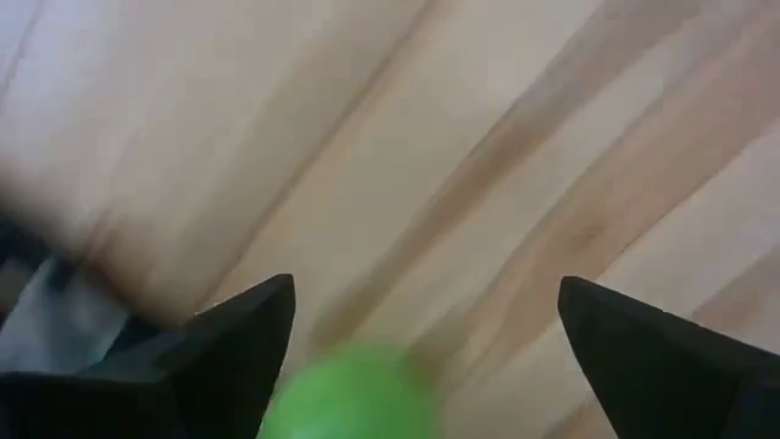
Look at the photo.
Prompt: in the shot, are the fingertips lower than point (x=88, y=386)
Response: No.

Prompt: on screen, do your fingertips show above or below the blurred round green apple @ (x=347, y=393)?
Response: The fingertips appear above the blurred round green apple @ (x=347, y=393) in the picture.

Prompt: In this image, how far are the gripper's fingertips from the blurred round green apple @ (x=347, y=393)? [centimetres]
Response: Looks like 9.1 cm.

